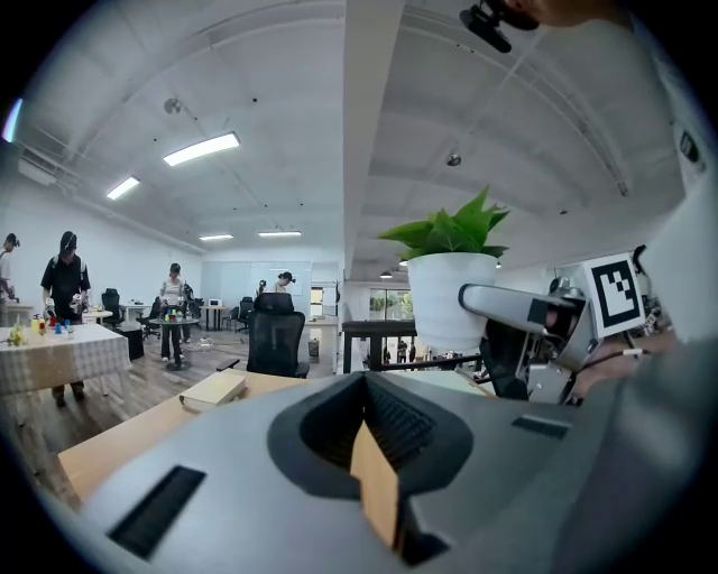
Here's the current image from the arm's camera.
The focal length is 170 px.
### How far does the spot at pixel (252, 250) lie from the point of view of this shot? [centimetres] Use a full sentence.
Looking through the camera, the spot at pixel (252, 250) is about 500 centimetres away.

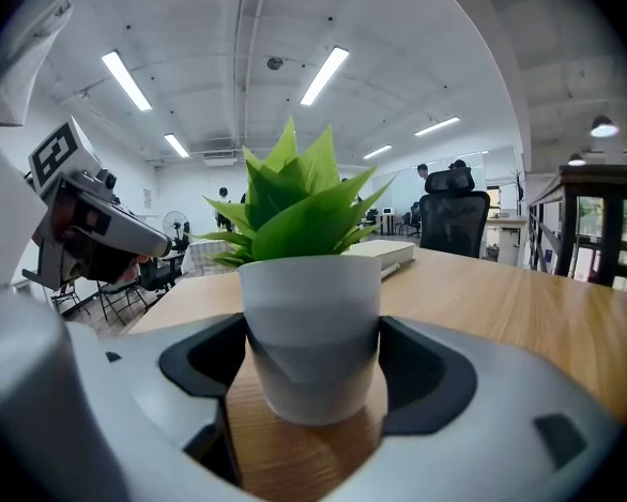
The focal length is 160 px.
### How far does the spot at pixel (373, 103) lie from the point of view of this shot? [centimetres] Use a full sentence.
Looking through the camera, the spot at pixel (373, 103) is about 292 centimetres away.

